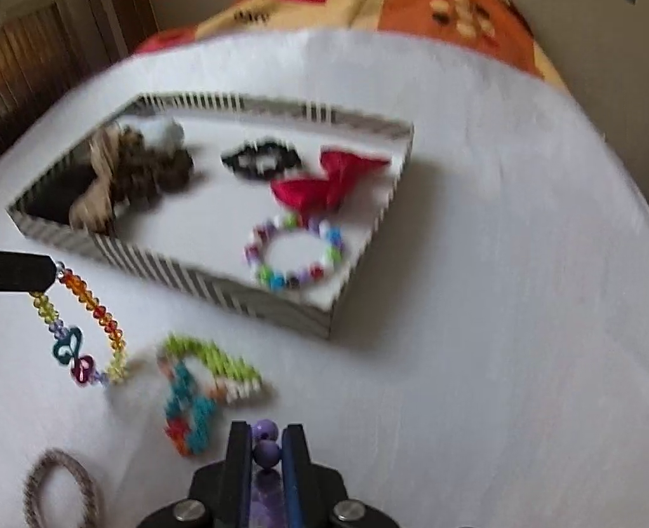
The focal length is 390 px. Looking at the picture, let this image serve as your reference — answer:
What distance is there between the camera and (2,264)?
0.128m

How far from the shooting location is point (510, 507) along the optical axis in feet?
0.540

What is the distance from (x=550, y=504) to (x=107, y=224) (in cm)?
36.8

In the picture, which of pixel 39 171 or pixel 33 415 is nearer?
pixel 33 415

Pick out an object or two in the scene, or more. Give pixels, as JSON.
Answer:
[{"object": "purple bead bracelet", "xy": [267, 453]}]

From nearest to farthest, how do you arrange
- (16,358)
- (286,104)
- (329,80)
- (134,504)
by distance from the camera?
(134,504)
(16,358)
(286,104)
(329,80)

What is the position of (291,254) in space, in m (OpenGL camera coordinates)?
(-0.023, 0.007, -0.276)

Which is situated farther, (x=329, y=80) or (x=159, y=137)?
(x=329, y=80)

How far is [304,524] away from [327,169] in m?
0.300

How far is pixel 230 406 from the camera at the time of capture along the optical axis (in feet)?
0.659

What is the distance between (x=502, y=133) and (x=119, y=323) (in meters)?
0.420

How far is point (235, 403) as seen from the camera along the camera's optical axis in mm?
202

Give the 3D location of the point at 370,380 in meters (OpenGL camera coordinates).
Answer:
(0.027, -0.065, -0.214)

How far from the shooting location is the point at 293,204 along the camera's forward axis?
285mm

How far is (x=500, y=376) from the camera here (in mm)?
218

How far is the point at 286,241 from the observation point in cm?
28.4

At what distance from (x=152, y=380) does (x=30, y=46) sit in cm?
72.4

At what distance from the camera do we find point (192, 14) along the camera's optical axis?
74.2 centimetres
